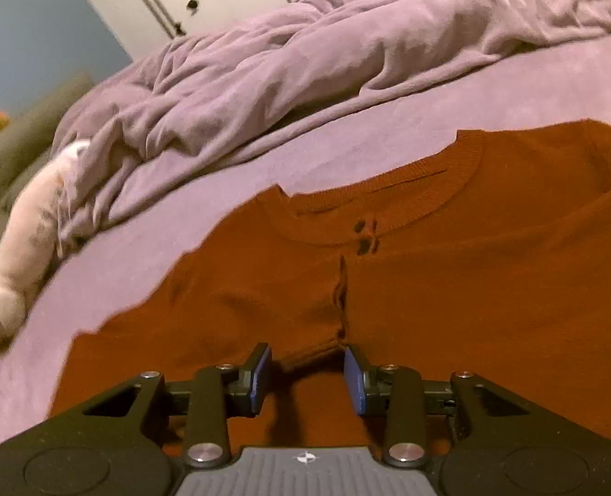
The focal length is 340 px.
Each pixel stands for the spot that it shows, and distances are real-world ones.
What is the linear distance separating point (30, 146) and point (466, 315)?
1678 millimetres

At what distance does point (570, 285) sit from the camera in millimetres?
129

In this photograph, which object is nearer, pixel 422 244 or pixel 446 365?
pixel 446 365

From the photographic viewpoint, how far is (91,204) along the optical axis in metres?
0.630

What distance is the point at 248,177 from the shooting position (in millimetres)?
426

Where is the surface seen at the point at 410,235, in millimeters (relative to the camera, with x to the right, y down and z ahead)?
(65, -9, 207)

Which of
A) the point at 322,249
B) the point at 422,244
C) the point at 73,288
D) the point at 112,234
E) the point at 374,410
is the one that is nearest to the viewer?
the point at 374,410

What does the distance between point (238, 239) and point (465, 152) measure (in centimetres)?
20.4

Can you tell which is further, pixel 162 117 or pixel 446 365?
pixel 162 117

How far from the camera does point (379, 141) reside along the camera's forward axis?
0.325 m

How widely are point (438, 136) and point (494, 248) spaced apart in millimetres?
155

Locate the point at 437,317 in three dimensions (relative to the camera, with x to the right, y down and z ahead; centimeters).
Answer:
(6.5, 3.3, 15.6)

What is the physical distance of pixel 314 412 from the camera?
0.139 metres

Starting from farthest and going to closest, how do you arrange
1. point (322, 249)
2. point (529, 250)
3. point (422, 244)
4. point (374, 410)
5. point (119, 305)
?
point (119, 305) → point (322, 249) → point (422, 244) → point (529, 250) → point (374, 410)

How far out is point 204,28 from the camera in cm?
178.8

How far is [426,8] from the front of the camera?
350 millimetres

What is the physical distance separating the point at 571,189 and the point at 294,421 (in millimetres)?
209

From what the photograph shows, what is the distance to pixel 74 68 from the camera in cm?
157.0

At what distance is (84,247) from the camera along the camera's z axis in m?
0.654

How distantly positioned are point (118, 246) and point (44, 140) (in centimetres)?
119.1

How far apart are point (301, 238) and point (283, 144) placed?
22.8 cm

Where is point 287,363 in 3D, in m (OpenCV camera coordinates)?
(-0.008, 0.055, 0.156)

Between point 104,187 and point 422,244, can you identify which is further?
point 104,187
